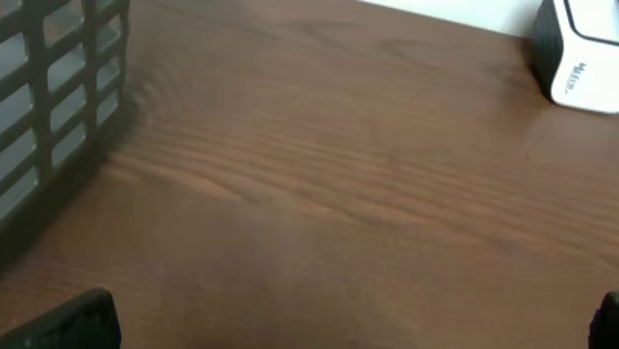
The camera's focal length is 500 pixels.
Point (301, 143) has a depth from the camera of 14.4in.
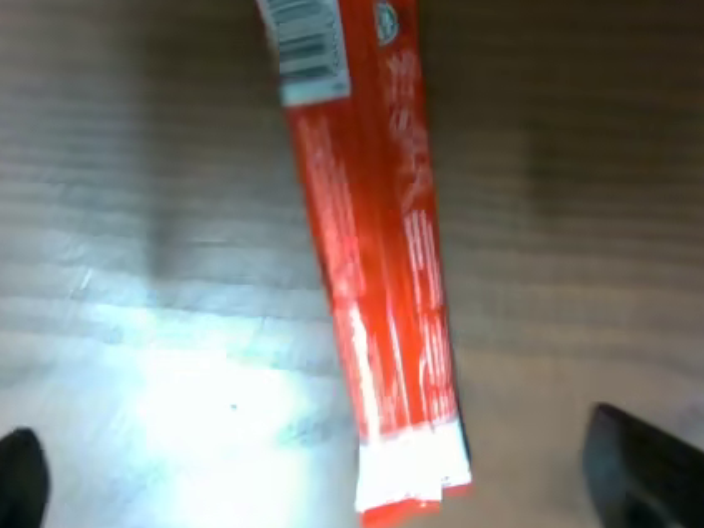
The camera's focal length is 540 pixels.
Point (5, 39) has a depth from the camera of 4.3in.
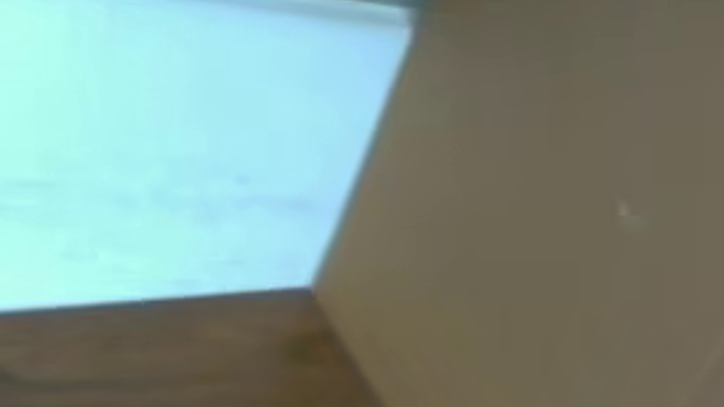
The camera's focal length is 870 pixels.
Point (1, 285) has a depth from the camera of 31.6in.
